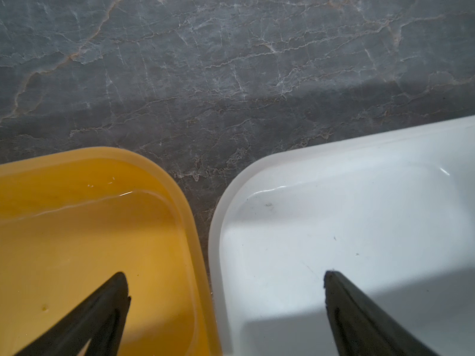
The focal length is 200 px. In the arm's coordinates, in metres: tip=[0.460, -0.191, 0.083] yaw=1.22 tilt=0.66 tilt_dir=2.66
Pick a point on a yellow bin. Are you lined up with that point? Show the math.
Yellow bin: at (47, 223)
Going straight down, the gripper lands at: (215, 255)
Error right in the picture ~ -0.129 m
Error up in the picture ~ 0.025 m
Picture right, in the arm's axes = (cos(yaw), sin(yaw)) = (cos(1.22), sin(1.22)) = (0.344, 0.939)
Picture up, in the arm's axes = (-sin(yaw), cos(yaw)) = (-0.939, 0.344)
Move = error right * picture right + error up * picture up = -0.129 * (0.344, 0.939) + 0.025 * (-0.939, 0.344) = (-0.068, -0.113) m
Goal = tip + move = (0.460, -0.191) + (-0.068, -0.113) = (0.392, -0.304) m
Length of the move = sqrt((-0.068)**2 + (-0.113)**2) = 0.132 m
Lined up (within 0.02 m)? 0.132 >= 0.02, so no
